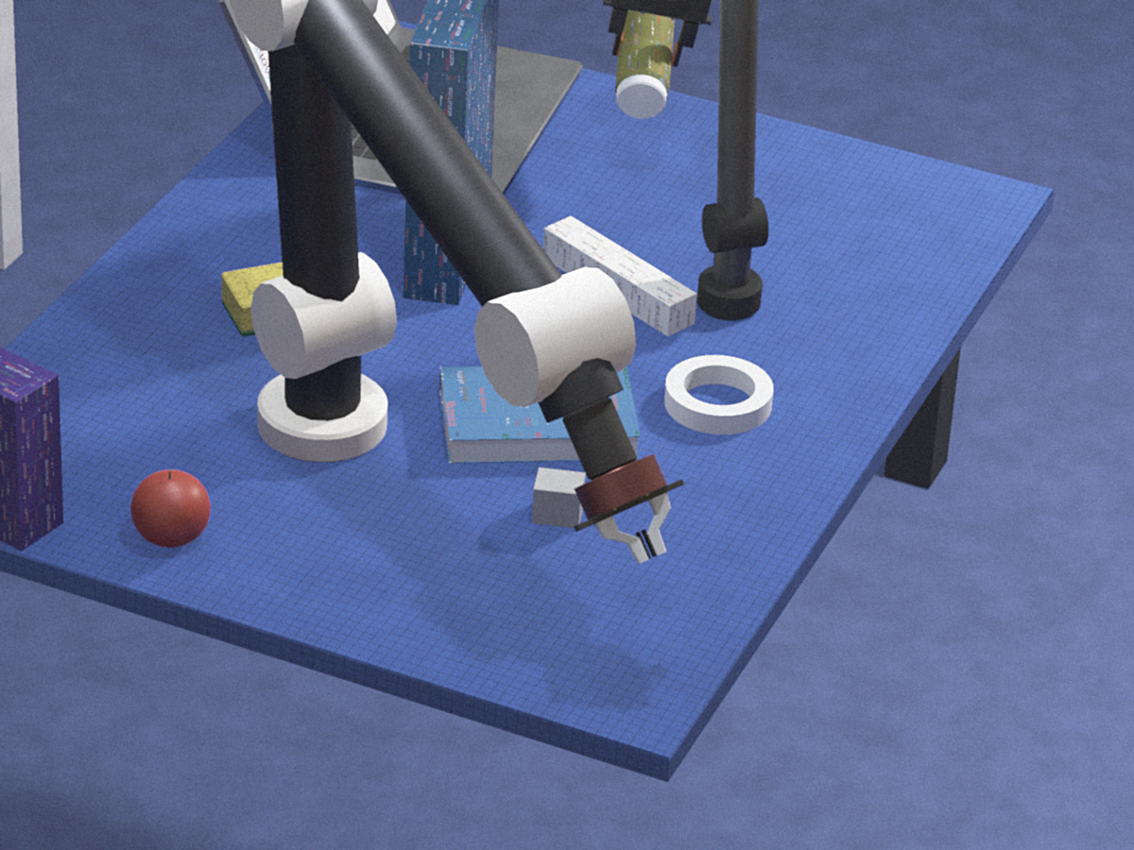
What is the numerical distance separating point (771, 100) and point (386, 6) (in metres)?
1.869

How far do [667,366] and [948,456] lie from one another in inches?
61.63

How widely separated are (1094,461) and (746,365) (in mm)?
1647

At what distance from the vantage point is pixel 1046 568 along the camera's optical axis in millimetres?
5524

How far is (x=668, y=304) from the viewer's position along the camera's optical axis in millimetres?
4266

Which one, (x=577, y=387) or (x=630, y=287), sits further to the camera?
(x=630, y=287)

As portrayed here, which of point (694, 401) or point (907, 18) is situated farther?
point (907, 18)

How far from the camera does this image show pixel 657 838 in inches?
197.37

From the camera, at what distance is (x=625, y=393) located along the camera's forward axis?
4.142 metres

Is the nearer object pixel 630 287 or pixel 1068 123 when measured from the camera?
pixel 630 287

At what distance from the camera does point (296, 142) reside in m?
3.904

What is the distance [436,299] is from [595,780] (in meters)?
0.997

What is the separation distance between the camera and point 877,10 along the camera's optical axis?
6.833 meters

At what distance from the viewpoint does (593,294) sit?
3.646 meters

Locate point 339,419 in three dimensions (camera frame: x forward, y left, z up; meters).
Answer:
(4.068, 0.233, 0.005)

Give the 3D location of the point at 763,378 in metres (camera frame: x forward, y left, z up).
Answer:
(4.187, -0.206, 0.049)

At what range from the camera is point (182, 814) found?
5009 mm
